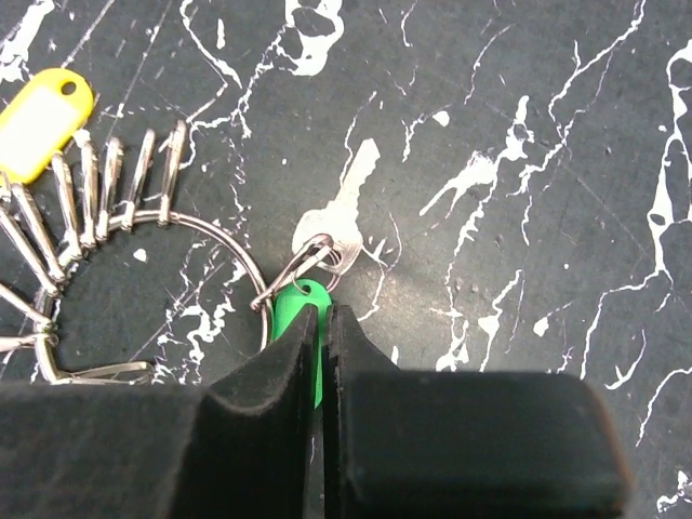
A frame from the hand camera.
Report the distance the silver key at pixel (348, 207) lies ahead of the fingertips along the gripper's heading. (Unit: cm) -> 3.7 cm.
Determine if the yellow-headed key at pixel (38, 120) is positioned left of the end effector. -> Yes.
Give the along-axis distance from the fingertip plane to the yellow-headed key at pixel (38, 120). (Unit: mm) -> 55 mm.
